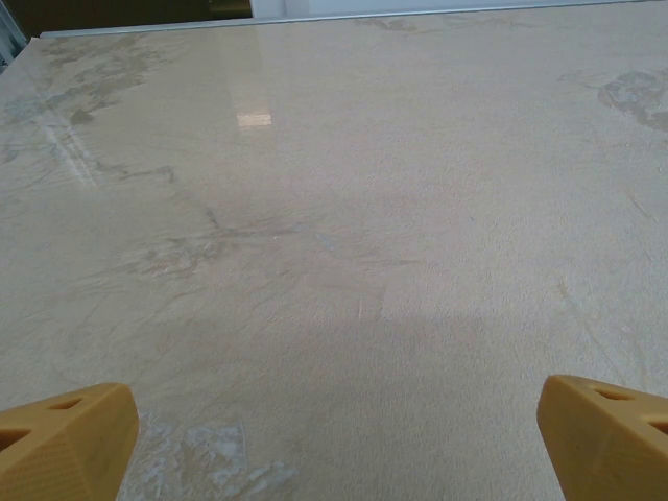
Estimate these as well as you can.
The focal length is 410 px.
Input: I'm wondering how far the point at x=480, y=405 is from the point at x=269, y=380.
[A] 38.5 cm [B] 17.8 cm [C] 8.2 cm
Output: [C] 8.2 cm
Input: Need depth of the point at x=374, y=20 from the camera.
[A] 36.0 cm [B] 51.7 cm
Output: [A] 36.0 cm
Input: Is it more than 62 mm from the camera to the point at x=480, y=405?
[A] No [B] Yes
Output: [B] Yes
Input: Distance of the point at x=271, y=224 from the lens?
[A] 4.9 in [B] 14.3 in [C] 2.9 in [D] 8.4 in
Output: [D] 8.4 in
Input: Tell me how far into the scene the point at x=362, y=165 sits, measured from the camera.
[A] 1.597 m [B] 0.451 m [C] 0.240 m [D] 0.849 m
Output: [C] 0.240 m
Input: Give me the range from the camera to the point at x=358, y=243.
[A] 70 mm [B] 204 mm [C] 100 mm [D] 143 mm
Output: [B] 204 mm
